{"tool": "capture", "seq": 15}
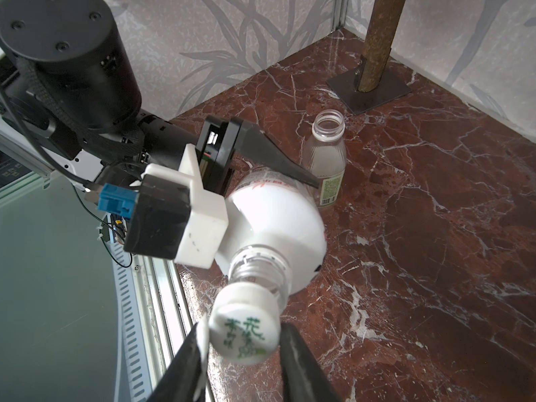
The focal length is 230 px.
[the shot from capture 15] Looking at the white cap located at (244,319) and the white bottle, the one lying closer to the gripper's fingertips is the white cap.
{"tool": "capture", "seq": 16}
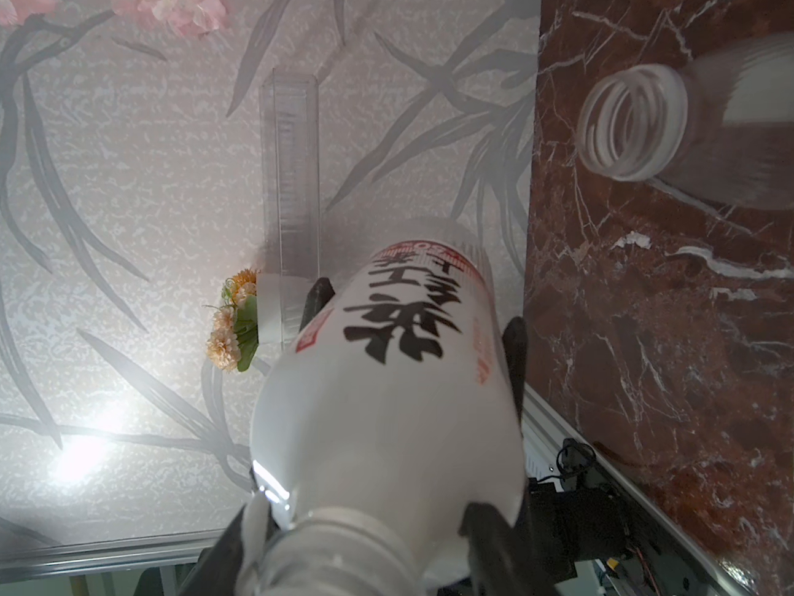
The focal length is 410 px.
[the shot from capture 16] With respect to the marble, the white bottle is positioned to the left in the frame.
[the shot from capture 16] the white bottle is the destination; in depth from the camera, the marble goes closer
